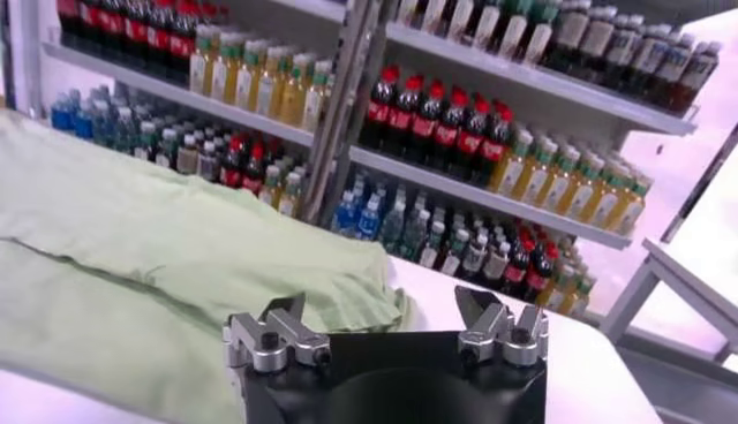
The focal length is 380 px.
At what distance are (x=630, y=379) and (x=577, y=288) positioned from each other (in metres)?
0.899

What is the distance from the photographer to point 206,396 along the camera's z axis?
23.5cm

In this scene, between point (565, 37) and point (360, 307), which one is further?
point (565, 37)

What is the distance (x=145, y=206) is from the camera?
39.9cm

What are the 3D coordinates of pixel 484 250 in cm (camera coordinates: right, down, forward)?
(35.1, 10.7, 120.7)

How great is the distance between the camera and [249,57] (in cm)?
110.4

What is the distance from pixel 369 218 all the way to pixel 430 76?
543 millimetres

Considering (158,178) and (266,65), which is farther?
(266,65)

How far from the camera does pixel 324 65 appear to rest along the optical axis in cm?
110.4

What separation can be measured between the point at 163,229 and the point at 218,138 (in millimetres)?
992

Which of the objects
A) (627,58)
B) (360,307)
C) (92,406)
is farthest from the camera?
(627,58)

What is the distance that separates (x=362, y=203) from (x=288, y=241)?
32.84 inches

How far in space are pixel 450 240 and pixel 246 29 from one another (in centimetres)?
101.8

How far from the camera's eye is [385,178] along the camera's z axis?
1.380 metres

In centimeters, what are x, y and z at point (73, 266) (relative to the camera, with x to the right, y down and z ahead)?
(-23.5, 3.9, 29.7)

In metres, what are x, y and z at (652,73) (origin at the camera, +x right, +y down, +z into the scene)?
(0.739, -0.381, 1.006)

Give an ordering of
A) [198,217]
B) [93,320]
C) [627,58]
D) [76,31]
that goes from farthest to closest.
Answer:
[76,31], [627,58], [198,217], [93,320]

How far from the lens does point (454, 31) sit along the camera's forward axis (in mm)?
1035

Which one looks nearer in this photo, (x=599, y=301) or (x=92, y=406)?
(x=92, y=406)

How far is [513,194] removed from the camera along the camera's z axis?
45.08 inches

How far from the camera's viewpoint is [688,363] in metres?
1.941

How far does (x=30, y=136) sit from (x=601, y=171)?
124.2cm

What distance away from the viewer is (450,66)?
50.94 inches
